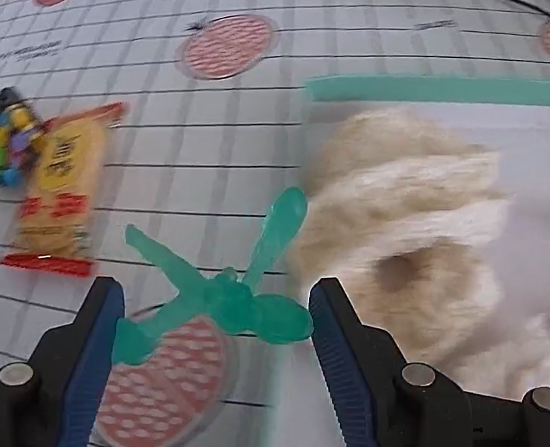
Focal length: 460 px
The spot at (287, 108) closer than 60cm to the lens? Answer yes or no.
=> Yes
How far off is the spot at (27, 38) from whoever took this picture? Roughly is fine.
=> Around 33cm.
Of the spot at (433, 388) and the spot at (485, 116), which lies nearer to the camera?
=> Should be the spot at (433, 388).
